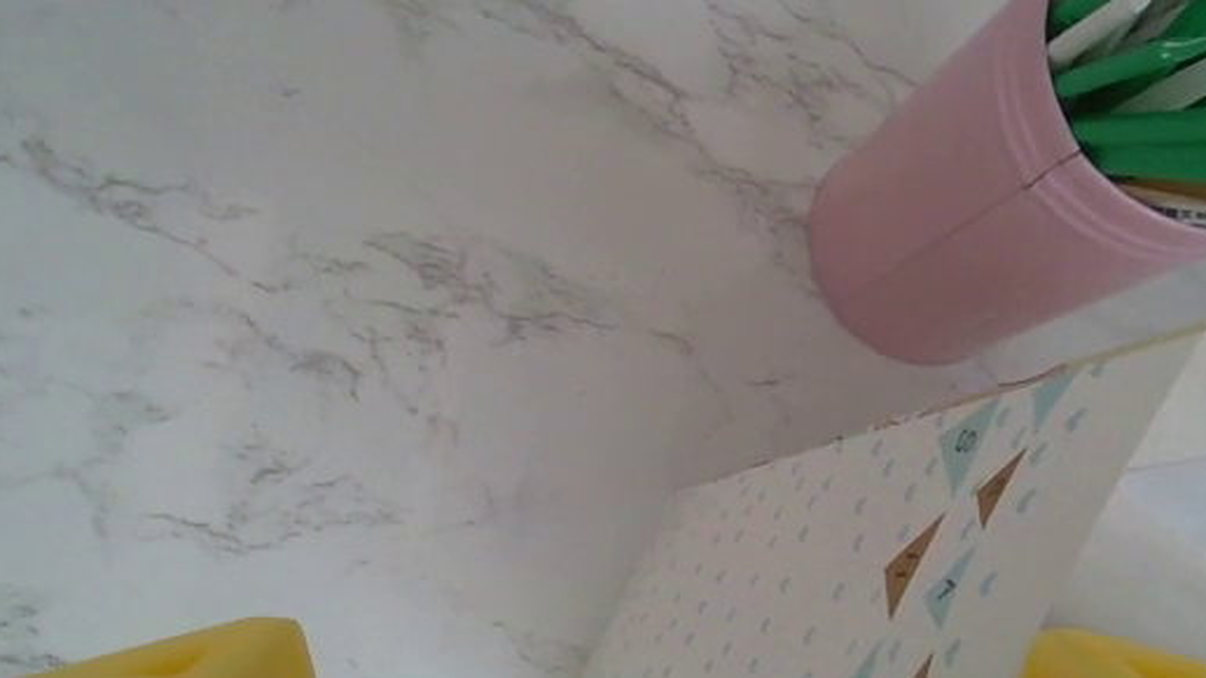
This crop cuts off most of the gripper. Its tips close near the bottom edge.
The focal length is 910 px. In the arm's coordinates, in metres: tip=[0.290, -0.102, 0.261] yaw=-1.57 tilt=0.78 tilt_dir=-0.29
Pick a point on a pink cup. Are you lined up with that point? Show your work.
Pink cup: at (966, 227)
Going straight down, the gripper lands at: (476, 624)
Error right in the picture ≈ 0.141 m
Error up in the picture ≈ 0.129 m
Picture right, in the arm's axes = (cos(yaw), sin(yaw)) = (cos(-1.57), sin(-1.57)) = (0.001, -1.000)
Picture up, in the arm's axes = (-sin(yaw), cos(yaw)) = (1.000, 0.001)
Move = error right × picture right + error up × picture up = 0.141 × (0.001, -1.000) + 0.129 × (1.000, 0.001) = (0.129, -0.141) m
New position = tip + move = (0.290, -0.102) + (0.129, -0.141) = (0.419, -0.243) m
Distance to move = √(0.129² + (-0.141)²) = 0.191 m
Lined up (within 0.02 m)? 0.191 ≥ 0.02, so no
